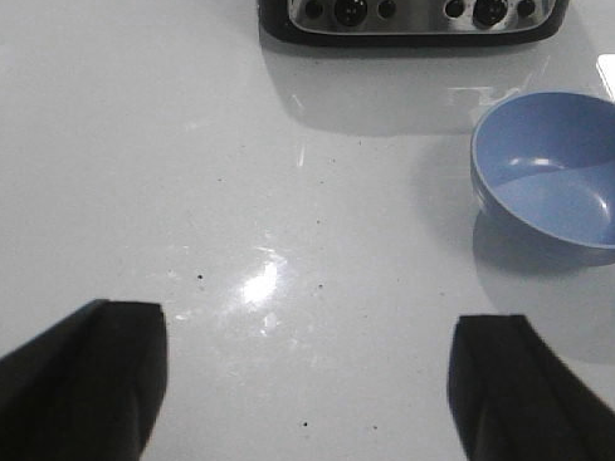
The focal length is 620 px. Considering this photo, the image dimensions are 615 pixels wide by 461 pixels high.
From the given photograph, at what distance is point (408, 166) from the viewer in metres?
0.462

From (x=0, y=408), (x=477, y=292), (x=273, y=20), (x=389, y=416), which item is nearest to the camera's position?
(x=0, y=408)

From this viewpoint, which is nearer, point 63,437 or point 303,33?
point 63,437

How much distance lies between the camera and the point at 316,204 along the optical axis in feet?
1.439

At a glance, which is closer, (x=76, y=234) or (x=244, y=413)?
(x=244, y=413)

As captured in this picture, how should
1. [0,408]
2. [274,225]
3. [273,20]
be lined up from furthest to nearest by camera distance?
1. [273,20]
2. [274,225]
3. [0,408]

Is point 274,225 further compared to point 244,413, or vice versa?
point 274,225

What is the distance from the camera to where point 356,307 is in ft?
1.277

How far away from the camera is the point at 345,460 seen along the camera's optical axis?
335 millimetres

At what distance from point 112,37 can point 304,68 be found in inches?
6.97

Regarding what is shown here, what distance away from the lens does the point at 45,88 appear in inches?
20.08

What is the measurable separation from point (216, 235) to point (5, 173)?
0.167 meters

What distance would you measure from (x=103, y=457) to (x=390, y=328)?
1.026 ft

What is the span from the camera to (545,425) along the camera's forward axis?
0.082 metres

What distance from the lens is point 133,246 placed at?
41.6cm

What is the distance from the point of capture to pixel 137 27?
1.841ft

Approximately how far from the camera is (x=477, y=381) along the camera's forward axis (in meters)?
0.093

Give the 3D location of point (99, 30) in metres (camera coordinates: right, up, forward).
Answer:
(-0.187, 0.181, 0.557)

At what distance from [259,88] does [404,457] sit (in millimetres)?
312

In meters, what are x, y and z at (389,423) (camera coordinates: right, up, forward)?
(0.045, -0.107, 0.346)

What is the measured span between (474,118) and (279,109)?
6.20 inches

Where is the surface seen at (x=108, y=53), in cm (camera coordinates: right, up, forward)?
(-17.3, 15.4, 53.7)

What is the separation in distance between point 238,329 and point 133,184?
0.471ft
